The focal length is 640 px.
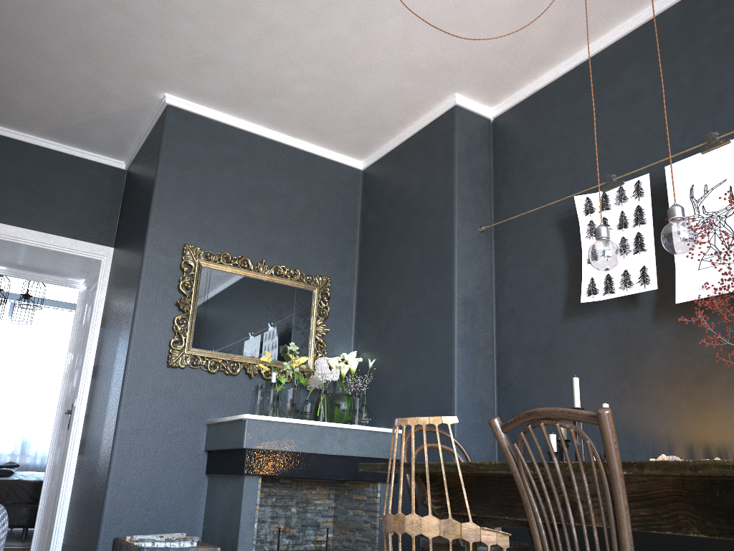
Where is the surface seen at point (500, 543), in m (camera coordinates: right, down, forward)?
(0.37, 0.72, 1.77)

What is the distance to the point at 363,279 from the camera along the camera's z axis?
14.9ft

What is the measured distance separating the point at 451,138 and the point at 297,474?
2193mm

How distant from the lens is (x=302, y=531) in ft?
12.8

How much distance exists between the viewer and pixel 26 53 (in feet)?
12.4

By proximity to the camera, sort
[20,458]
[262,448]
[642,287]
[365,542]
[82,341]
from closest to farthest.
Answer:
[642,287]
[262,448]
[365,542]
[82,341]
[20,458]

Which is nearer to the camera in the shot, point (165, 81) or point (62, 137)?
point (165, 81)

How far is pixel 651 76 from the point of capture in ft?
10.3

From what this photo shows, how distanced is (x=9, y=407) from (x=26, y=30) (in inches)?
241

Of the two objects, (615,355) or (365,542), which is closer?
(615,355)

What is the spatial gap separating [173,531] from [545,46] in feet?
11.1

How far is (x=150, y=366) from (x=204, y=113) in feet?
5.62

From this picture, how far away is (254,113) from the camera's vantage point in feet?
14.1

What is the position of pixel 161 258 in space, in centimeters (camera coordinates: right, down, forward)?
(-125, -16, 387)

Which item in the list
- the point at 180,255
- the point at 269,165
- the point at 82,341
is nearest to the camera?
the point at 180,255

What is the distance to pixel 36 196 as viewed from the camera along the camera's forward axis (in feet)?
15.2

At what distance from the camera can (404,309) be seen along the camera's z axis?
402 cm

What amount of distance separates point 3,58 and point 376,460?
3272 mm

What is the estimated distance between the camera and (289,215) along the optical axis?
4437 mm

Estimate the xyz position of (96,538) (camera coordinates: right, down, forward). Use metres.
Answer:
(-1.44, 1.34, 3.37)

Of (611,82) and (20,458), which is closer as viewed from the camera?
(611,82)

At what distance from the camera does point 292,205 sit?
447 centimetres

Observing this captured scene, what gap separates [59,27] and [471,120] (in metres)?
2.46
